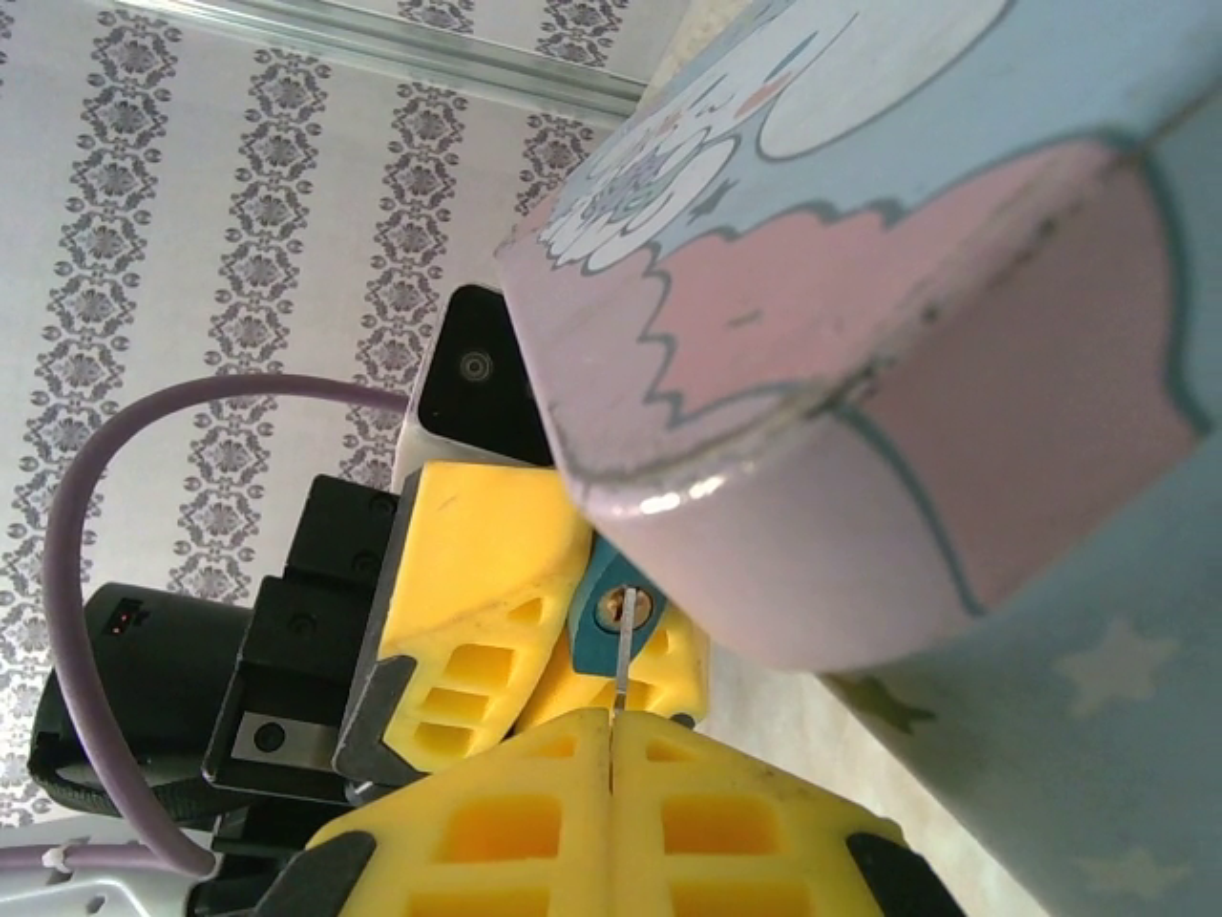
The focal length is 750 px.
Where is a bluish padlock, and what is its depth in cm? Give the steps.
Location: (596, 610)
Endpoints: (573, 597), (653, 628)
Apparent size = sqrt((653 - 573)**2 + (628 - 597)**2) = 86 px
Actual size ~ 1.3 cm
Depth = focal length * actual size / apparent size = 750 * 1.3 / 86 = 11.3 cm
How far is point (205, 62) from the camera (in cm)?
70.7
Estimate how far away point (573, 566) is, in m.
0.107
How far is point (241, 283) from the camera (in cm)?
71.0
